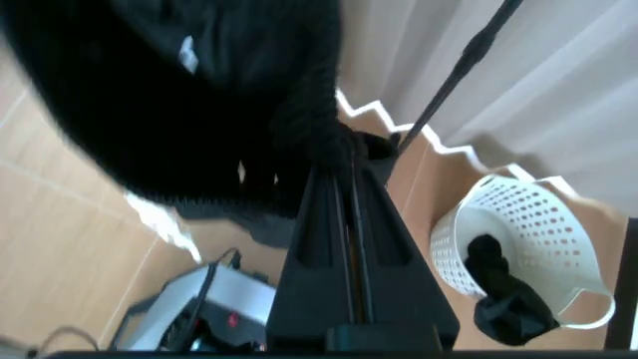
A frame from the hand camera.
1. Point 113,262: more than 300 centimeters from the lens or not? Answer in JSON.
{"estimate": false}
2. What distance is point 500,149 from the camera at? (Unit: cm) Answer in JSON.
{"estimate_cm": 118}
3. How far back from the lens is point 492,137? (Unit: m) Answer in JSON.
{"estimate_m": 1.16}
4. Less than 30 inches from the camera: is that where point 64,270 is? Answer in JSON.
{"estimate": false}
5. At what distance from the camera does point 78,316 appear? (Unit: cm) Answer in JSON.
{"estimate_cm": 113}
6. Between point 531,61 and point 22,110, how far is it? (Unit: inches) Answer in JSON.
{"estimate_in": 71}
